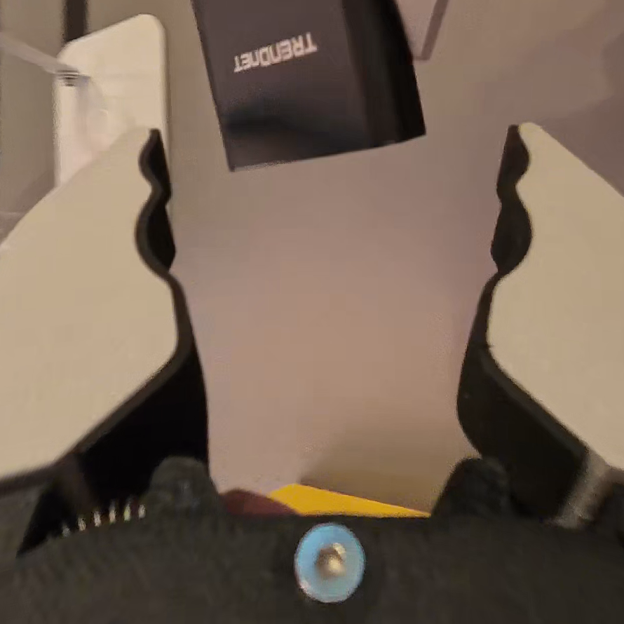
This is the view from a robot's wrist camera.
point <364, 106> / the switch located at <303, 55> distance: 0.7 inches.
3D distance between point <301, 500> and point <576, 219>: 13.4 inches.
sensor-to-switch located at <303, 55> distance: 4.6 inches.
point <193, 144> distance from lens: 18.4 inches.
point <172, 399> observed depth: 3.0 inches.
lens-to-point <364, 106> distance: 4.5 inches.
